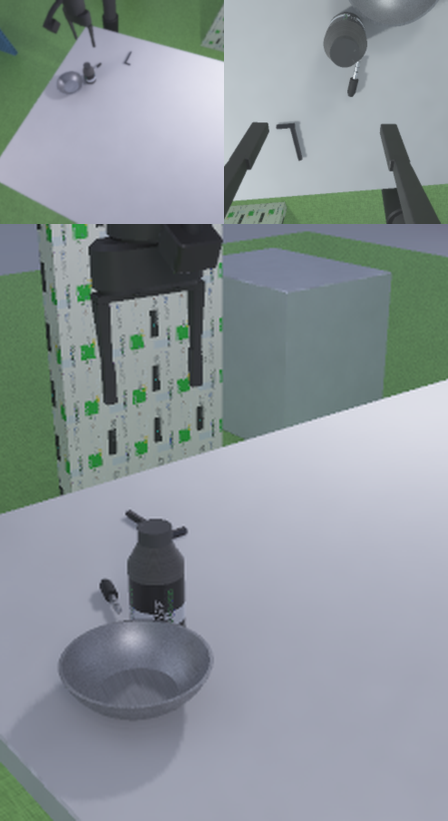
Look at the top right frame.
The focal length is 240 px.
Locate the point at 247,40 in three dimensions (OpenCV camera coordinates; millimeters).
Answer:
(-127, -104, 344)

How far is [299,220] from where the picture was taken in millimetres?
1606

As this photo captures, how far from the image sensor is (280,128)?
0.412 meters

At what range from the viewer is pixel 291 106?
398 millimetres

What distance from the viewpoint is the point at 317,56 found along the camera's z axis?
35.1 centimetres

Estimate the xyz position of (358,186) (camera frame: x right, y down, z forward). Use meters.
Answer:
(0.045, 0.145, 0.485)

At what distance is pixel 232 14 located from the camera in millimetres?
326

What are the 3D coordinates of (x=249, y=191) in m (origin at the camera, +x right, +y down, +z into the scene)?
(-0.176, 0.158, 0.507)

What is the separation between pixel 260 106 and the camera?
1.316 ft

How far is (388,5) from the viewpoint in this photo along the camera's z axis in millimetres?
301

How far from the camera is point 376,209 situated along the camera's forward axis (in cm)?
151.8

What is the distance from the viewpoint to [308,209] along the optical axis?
5.078ft
